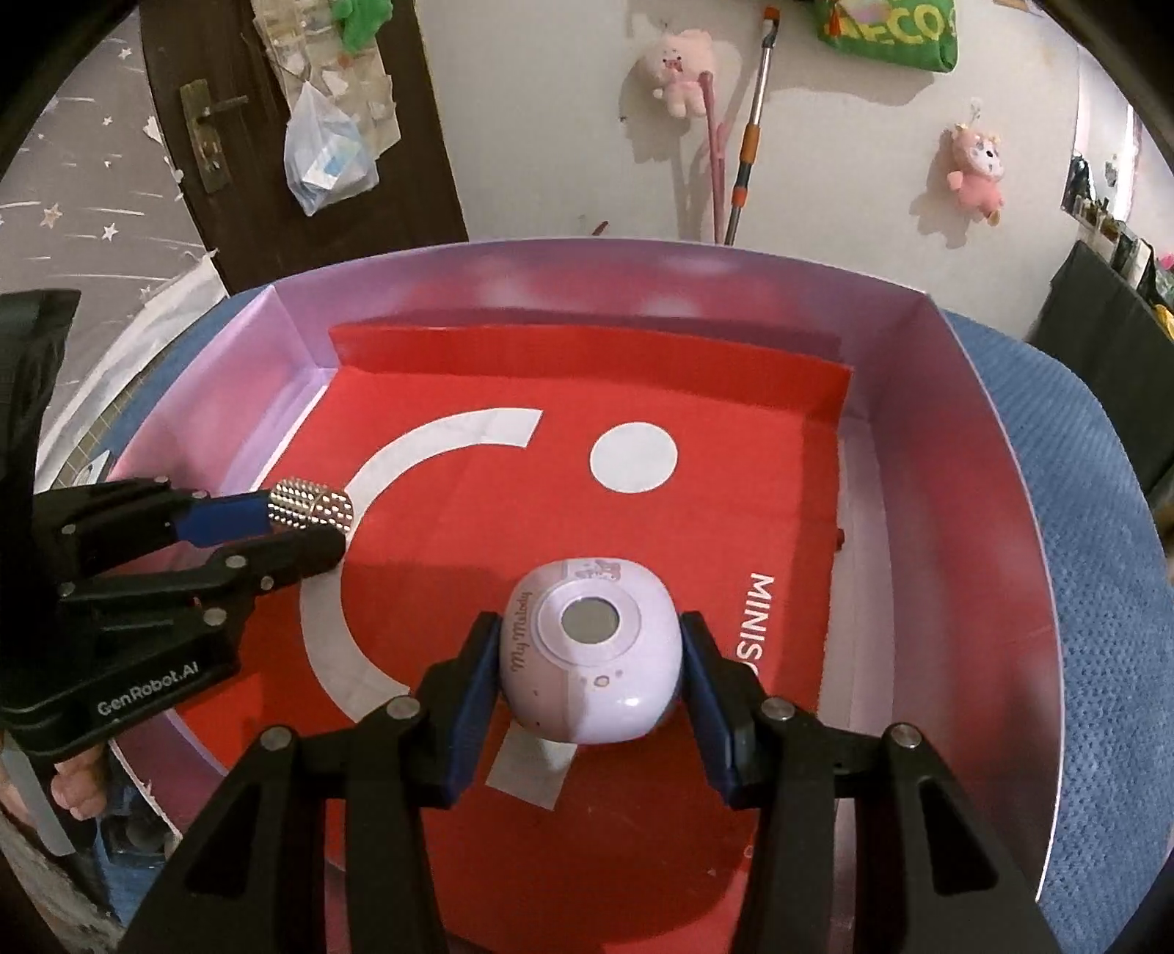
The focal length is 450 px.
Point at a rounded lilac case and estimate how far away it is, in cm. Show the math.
Location: (588, 649)
Edge pixels: (499, 652), (682, 652)
Size in pixels = 682 - 499 = 183 px
Physical size ≈ 4.3 cm
Distance = focal length · physical size / size in pixels = 450 · 4.3 / 183 = 10.6 cm
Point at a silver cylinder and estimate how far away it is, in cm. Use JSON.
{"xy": [311, 503], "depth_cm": 14.8}
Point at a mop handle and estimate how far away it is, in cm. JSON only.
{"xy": [749, 139], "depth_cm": 67.5}
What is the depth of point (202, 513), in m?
0.123
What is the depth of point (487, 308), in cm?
17.7
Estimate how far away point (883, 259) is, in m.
0.878
